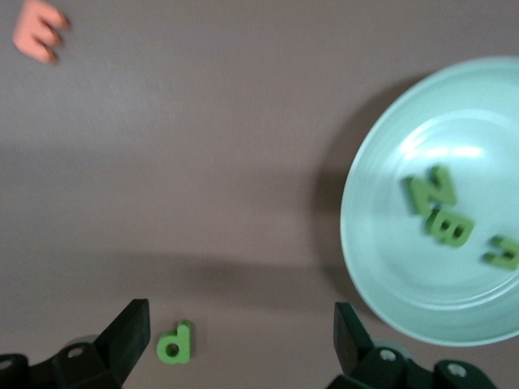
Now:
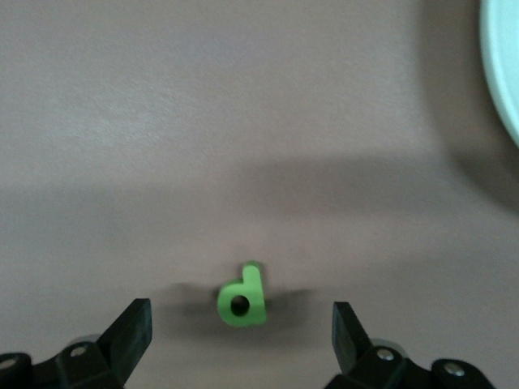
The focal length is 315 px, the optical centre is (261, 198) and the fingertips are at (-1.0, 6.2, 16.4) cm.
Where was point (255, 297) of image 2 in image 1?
[184, 346]
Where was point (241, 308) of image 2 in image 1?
[173, 352]
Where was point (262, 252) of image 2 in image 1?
[193, 315]
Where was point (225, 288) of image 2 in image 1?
[163, 337]
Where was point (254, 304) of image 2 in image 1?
[182, 350]
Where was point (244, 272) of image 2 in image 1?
[178, 328]
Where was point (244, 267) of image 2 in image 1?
[179, 325]
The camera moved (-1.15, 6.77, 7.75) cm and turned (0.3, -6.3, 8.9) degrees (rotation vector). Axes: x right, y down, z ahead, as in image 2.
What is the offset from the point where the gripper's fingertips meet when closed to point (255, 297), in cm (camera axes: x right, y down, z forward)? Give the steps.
In image 1: (184, 346)
Lens distortion: small
With the camera's turn undone = (184, 346) rotated by (-0.3, 6.3, -8.9) degrees = (243, 353)
Shift in y = 353 - 297 = 56 px
Pixels from centre = 353 - 198 = 155 px
Depth = (focal length * move down - pixels from centre * move ahead) / shift = (315 * 6.77 - 155 * 7.75) / 56 = (2132.55 - 1201.25) / 56 = 931.3 / 56 = 16.6 cm
Right of the camera = (x - centre x) * depth / focal length = (255 - 261) * 16.6 / 315 = -0.3 cm
Down from the camera = (y - centre y) * depth / focal length = (297 - 198) * 16.6 / 315 = 5.2 cm
Offset = (right, down, depth) - fingertips = (-0.3, 5.2, 16.6) - (-1.0, 6.2, 16.4) = (0.7, -1.0, 0.2) cm
Would closing now pinch that exact spot? yes
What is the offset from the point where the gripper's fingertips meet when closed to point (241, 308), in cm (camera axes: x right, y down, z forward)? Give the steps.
In image 1: (173, 352)
Lens distortion: small
With the camera's turn undone = (173, 352) rotated by (-0.3, 6.3, -8.9) degrees = (233, 360)
Shift in y = 360 - 308 = 52 px
Pixels from centre = 360 - 198 = 162 px
Depth = (focal length * move down - pixels from centre * move ahead) / shift = (315 * 6.77 - 162 * 7.75) / 52 = (2132.55 - 1255.5) / 52 = 877.05 / 52 = 16.9 cm
Right of the camera = (x - centre x) * depth / focal length = (241 - 261) * 16.9 / 315 = -1.1 cm
Down from the camera = (y - centre y) * depth / focal length = (308 - 198) * 16.9 / 315 = 5.9 cm
Offset = (right, down, depth) - fingertips = (-1.1, 5.9, 16.9) - (-1.0, 6.2, 16.4) = (-0.1, -0.3, 0.5) cm
Would closing now pinch that exact spot? yes
